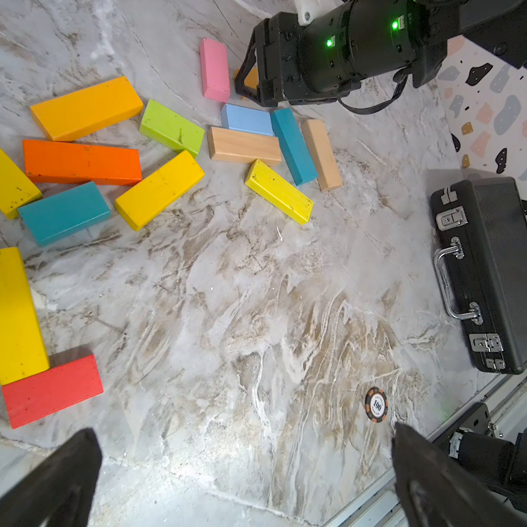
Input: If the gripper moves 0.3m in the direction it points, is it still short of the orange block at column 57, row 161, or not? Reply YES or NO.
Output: NO.
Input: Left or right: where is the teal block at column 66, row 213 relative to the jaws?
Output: Left.
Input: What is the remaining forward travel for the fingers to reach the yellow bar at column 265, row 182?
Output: Approx. 0.290m.
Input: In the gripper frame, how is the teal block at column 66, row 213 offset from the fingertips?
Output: Left by 0.146m / up by 0.020m / forward by 0.177m.
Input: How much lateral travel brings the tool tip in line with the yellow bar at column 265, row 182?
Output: Right by 0.025m.
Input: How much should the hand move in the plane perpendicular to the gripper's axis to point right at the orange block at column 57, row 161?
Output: Left by 0.156m / up by 0.055m.
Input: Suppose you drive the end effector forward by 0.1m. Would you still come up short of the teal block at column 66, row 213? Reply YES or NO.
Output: YES.
